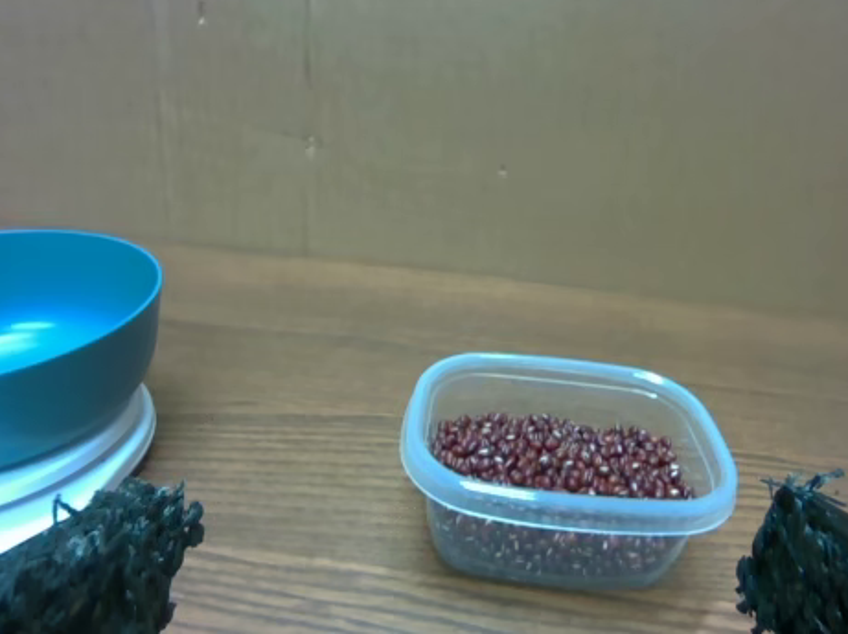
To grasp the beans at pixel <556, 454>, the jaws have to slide right.
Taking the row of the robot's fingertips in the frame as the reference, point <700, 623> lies below it.
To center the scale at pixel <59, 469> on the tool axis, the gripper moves 7.9 inches to the left and 4.8 inches down.
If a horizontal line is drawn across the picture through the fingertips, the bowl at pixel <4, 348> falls above it.
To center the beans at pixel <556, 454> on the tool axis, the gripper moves 1.6 inches to the right and 5.1 inches down.
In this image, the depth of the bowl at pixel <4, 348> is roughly 13.8 inches.
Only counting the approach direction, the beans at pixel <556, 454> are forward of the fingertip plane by 6.9 inches.
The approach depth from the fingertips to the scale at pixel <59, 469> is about 6.0 inches.
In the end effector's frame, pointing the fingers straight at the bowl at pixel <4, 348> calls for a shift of 11.1 inches to the left and 4.0 inches down.
